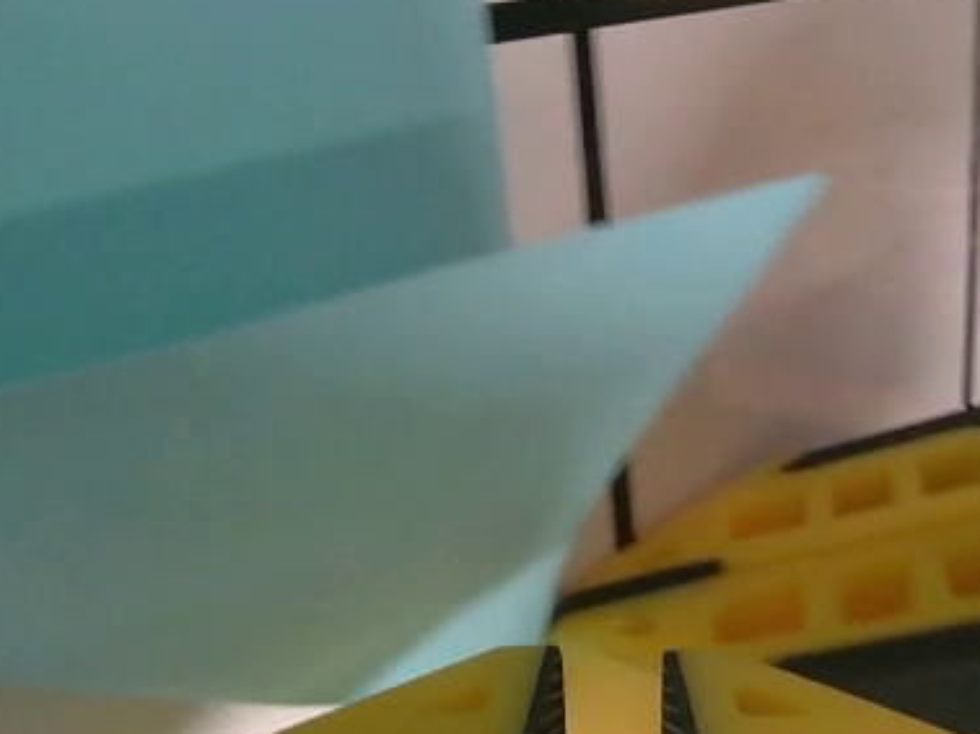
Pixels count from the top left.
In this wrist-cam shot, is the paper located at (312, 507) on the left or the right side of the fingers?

Left

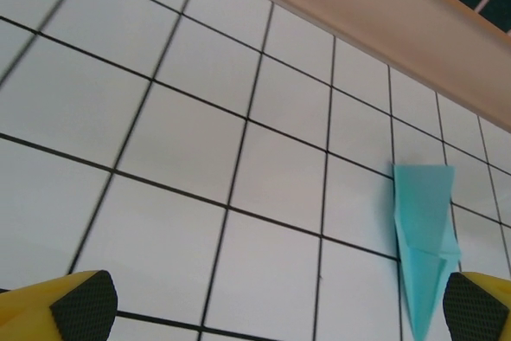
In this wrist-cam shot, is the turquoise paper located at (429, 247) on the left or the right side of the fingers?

Right

